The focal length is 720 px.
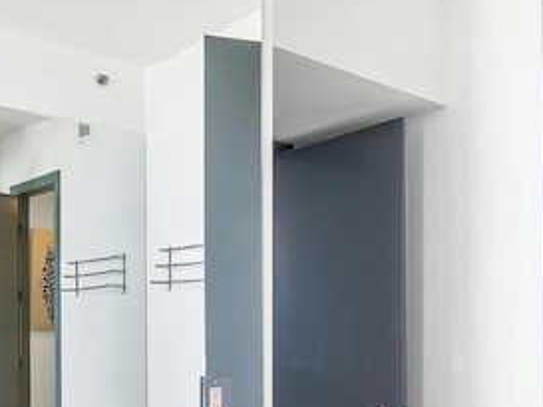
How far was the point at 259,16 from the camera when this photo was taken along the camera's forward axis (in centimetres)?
198

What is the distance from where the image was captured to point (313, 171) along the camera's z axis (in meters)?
3.04

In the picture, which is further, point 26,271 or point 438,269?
point 438,269

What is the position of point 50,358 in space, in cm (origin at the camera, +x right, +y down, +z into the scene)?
(-45, 32, 152)

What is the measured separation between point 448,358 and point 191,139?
127 centimetres

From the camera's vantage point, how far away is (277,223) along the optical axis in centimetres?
321

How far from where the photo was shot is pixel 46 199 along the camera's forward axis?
1556 millimetres

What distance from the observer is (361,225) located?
277 centimetres

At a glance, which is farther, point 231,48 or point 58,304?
point 231,48

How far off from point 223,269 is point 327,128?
47.3 inches

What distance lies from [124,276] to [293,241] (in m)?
1.46

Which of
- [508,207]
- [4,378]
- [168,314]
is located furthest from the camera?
[508,207]

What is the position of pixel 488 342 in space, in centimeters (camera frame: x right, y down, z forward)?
(74, 47, 236)

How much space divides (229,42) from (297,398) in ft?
5.38

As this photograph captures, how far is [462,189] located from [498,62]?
45cm

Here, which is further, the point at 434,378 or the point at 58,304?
the point at 434,378

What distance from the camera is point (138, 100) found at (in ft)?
5.72

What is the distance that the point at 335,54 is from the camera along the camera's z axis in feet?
7.35

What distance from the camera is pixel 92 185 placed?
165 centimetres

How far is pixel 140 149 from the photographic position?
5.76 feet

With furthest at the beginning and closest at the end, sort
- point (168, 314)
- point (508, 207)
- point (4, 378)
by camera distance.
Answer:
point (508, 207)
point (168, 314)
point (4, 378)

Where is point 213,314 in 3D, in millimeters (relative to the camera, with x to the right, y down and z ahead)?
(-143, 285, 1851)

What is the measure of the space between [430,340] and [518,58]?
103 cm
